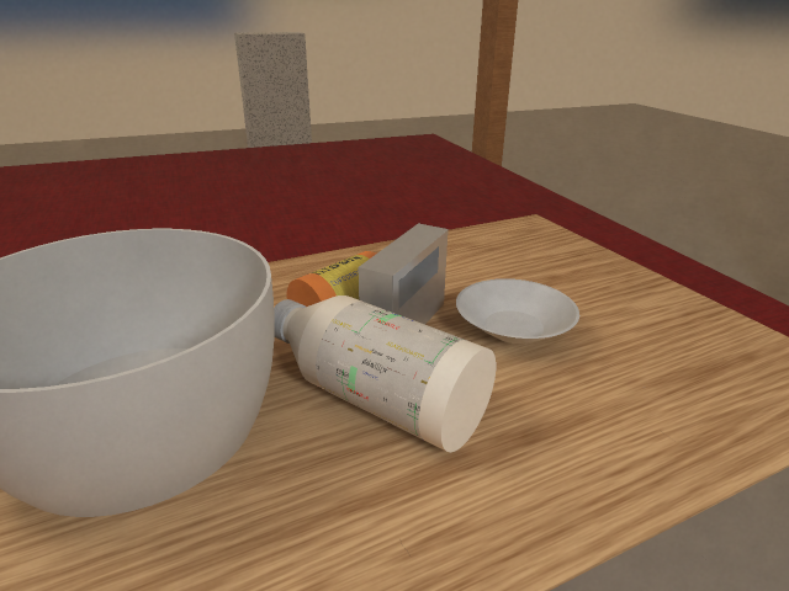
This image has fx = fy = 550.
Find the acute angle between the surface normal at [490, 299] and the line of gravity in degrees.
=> approx. 38 degrees
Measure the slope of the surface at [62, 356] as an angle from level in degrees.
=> approx. 71 degrees
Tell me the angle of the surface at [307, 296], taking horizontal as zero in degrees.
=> approx. 90 degrees
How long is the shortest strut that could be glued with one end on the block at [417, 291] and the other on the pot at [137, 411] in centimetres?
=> approx. 6.9 cm
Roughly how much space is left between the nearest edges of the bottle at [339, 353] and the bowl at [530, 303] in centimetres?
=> approx. 5.5 cm
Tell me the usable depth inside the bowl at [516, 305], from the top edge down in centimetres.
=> approx. 1.8 cm
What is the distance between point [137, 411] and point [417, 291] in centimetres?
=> approx. 23.2 cm
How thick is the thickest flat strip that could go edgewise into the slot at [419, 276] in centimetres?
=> approx. 2.4 cm
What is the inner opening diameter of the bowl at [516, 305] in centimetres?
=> approx. 9.3 cm
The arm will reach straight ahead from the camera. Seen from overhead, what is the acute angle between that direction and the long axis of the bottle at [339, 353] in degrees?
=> approx. 54 degrees
